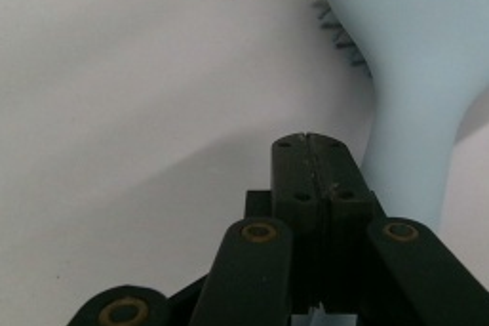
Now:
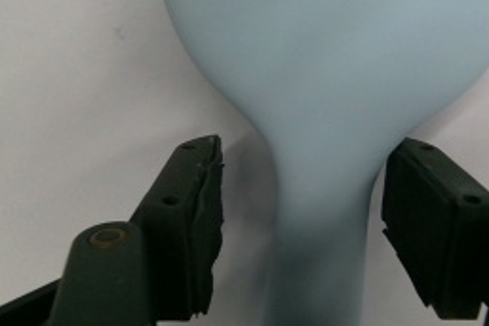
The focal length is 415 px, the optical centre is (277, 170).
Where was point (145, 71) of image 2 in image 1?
[248, 29]
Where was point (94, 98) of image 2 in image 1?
[197, 45]
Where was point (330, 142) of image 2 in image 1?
[432, 76]
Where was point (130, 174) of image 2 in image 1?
[217, 118]
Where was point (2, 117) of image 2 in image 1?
[110, 49]
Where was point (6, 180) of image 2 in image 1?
[99, 107]
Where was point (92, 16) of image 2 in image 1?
out of view
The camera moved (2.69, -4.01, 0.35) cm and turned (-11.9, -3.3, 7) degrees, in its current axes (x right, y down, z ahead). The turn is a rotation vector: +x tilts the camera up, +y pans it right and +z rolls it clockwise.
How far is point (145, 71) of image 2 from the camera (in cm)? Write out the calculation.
In image 1: (248, 29)
Lens distortion: small
With the camera's turn undone = (248, 29) rotated by (11.9, 3.3, -7) degrees = (246, -71)
Disparity in y = -71 − 71 = -142 px
Pixels from centre = -71 − 170 = -241 px
Depth = (focal length × move down − pixels from centre × move ahead) / disparity = (415 × (-4.01) − (-241) × 0.35) / (-142) = (-1664.15 − (-84.35)) / (-142) = -1579.8 / (-142) = 11.1 cm
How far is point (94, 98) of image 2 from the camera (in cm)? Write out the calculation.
In image 1: (197, 45)
Lens distortion: small
With the camera's turn undone = (197, 45) rotated by (11.9, 3.3, -7) degrees = (194, -44)
Disparity in y = -44 − 98 = -142 px
Pixels from centre = -44 − 170 = -214 px
Depth = (focal length × move down − pixels from centre × move ahead) / disparity = (415 × (-4.01) − (-214) × 0.35) / (-142) = (-1664.15 − (-74.9)) / (-142) = -1589.25 / (-142) = 11.2 cm
